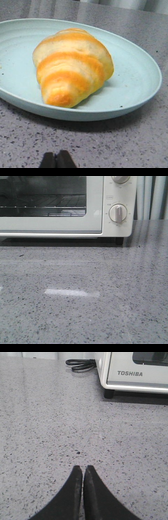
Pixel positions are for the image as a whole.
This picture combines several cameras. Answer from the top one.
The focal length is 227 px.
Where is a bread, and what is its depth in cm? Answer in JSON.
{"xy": [71, 65], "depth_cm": 20.8}
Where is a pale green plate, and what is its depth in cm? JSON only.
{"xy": [1, 56], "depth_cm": 26.6}
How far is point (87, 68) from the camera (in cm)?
21.3
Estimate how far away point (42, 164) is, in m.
0.10
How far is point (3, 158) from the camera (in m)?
0.16
